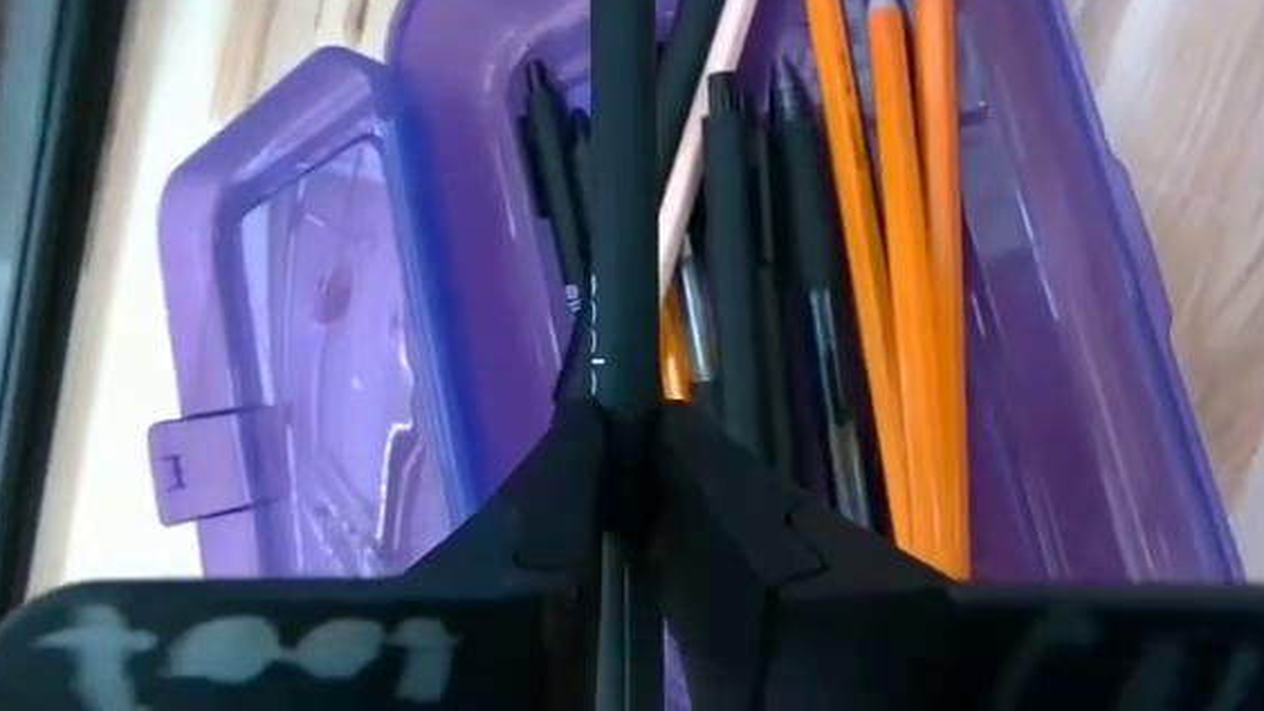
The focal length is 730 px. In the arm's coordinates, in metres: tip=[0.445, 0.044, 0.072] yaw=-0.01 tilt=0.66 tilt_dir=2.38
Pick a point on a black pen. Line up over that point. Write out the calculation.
Black pen: pixel (623, 151)
Going straight down, the gripper lands at: (749, 417)
Error right in the picture ≈ 0.007 m, after correcting for the viewing angle (in raw pixels, the point is left of the landing spot)
Error up in the picture ≈ 0.038 m
Picture right, in the arm's axes = (cos(yaw), sin(yaw)) = (cos(-0.01), sin(-0.01)) = (1.000, -0.010)
Picture up, in the arm's axes = (-sin(yaw), cos(yaw)) = (0.010, 1.000)
Move = error right * picture right + error up * picture up = 0.007 * (1.000, -0.010) + 0.038 * (0.010, 1.000) = (0.007, 0.038) m
Goal = tip + move = (0.445, 0.044) + (0.007, 0.038) = (0.452, 0.082) m
Length of the move = sqrt(0.007^2 + 0.038^2) = 0.039 m
Lined up to begin with (within 0.02 m)? 0.039 >= 0.02, so no
